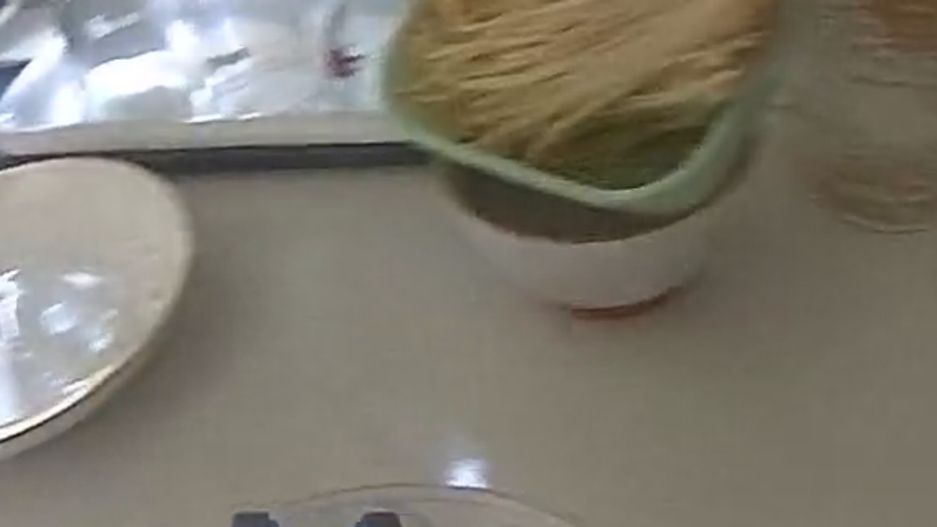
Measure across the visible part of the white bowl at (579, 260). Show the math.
Actual size ≈ 8.9 cm
Edges: (467, 239), (716, 243)
Size in pixels = √((716 − 467)² + (243 − 239)²) = 249 px
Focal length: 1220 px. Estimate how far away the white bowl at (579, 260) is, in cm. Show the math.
Depth = focal length × actual size / size in pixels = 1220 × 8.9 / 249 = 43.6 cm
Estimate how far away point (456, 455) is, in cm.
42.2
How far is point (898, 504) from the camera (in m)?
0.355
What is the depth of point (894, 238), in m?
0.444
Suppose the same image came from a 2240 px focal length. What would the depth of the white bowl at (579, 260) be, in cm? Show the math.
Depth = focal length × actual size / size in pixels = 2240 × 8.9 / 249 = 80.1 cm
